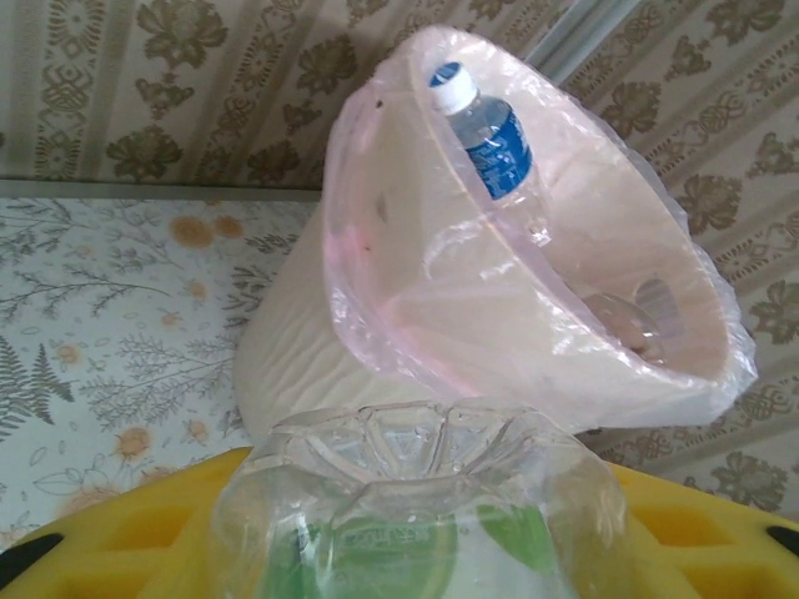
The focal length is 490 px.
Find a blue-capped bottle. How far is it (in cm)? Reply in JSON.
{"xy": [483, 121], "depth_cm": 32.7}
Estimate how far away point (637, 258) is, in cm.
37.6
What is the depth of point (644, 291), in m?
0.367
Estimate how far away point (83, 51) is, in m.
0.357
